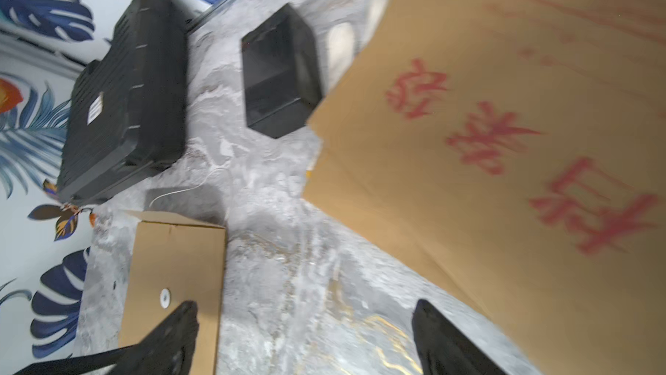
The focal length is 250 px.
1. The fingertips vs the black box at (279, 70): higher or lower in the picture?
Lower.
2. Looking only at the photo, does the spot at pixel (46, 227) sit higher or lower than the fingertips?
Higher.
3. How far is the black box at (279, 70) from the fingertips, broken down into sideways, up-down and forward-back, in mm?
28 mm left; 66 mm up; 186 mm forward.
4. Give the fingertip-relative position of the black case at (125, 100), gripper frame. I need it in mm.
269 mm left; 18 mm up; 305 mm forward.
